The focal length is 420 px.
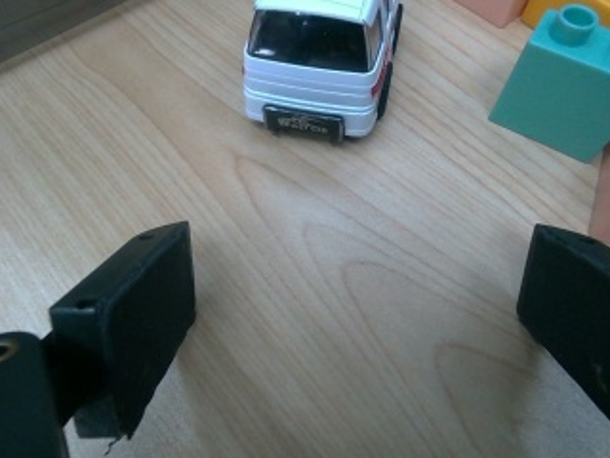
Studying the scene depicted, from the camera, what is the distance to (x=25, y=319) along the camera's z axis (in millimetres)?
102

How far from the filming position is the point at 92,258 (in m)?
0.109

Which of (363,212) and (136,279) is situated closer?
(136,279)

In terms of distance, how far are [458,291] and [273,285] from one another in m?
0.046

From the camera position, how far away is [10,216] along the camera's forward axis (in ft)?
0.379

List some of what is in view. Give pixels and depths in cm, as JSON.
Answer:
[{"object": "white toy car", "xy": [323, 58], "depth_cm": 10.3}, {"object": "teal brick", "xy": [580, 81], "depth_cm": 10.2}]

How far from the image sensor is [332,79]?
0.106 meters

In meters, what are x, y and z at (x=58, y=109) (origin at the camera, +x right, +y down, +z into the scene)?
(-0.079, -0.038, 0.134)

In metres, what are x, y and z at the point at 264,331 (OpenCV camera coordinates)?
(-0.010, 0.024, 0.099)

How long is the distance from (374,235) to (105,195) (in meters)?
0.076

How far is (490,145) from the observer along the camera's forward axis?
12.3 cm

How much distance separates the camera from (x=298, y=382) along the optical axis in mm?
94

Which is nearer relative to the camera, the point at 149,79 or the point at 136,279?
the point at 136,279

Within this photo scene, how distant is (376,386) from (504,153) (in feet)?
0.256

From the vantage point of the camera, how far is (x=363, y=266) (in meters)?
0.106

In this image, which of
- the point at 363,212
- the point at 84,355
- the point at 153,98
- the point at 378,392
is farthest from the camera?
the point at 153,98

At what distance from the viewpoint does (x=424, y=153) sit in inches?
4.82

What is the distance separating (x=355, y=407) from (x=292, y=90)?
0.080m
